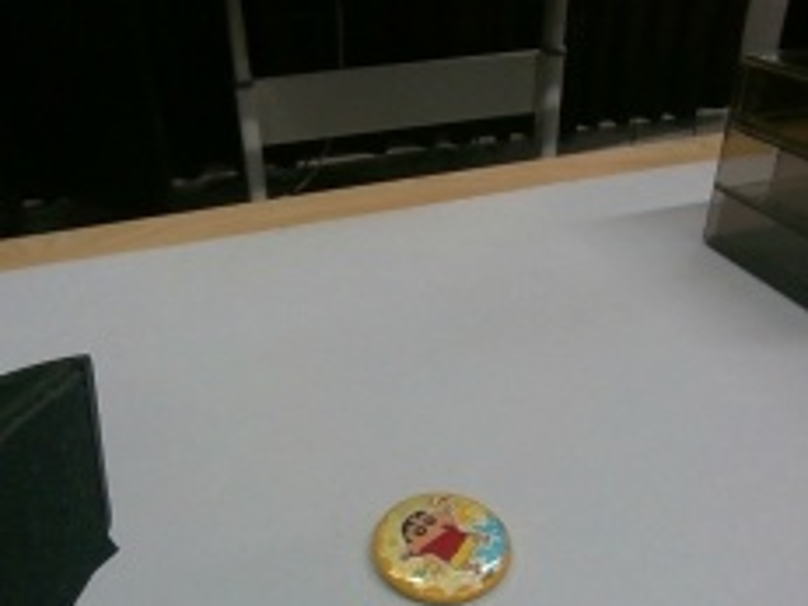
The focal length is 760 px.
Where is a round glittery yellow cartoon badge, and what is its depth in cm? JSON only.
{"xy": [438, 534], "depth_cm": 24.6}
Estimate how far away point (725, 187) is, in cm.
40.3
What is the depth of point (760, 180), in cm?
38.1
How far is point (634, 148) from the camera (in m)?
0.585
